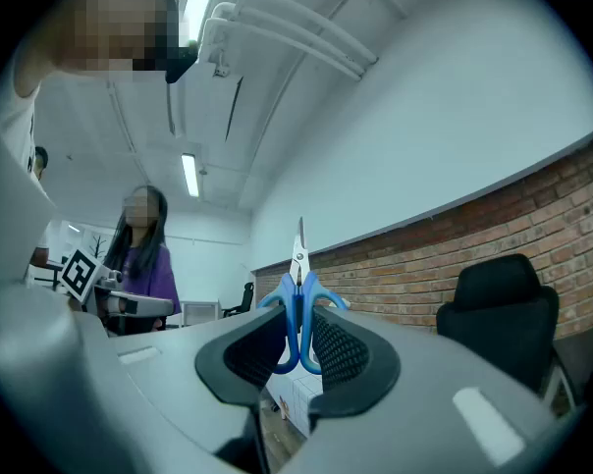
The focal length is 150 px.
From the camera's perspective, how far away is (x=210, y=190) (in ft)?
10.164

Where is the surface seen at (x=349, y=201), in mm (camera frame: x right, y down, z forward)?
(362, -244, 971)

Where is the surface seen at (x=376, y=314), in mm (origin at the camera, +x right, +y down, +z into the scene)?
(505, 494, 810)

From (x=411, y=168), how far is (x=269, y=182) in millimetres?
2599

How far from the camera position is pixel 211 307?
8.979 ft

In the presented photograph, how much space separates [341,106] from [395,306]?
5.526ft

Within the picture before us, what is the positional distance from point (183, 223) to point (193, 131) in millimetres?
2527

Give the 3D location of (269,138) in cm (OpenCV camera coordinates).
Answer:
(-40.3, -144.9, 193.1)

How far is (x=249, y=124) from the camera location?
1.768 metres

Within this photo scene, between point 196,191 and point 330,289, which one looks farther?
point 196,191

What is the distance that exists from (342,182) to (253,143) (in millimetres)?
1840

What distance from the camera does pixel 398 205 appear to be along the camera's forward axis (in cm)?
65.4

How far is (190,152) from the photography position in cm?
208.1

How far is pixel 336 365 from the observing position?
6.9 cm

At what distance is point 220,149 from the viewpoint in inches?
83.67

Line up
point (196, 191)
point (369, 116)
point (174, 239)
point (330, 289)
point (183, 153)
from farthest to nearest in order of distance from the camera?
point (174, 239), point (196, 191), point (183, 153), point (330, 289), point (369, 116)

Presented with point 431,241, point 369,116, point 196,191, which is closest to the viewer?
point 431,241

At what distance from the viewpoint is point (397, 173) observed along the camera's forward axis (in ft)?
2.172

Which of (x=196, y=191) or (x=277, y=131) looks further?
(x=196, y=191)

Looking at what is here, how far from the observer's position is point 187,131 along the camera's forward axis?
129.3 centimetres

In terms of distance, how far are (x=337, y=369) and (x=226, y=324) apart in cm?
6.8

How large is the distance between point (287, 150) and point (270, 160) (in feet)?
1.159

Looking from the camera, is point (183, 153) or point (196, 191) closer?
point (183, 153)
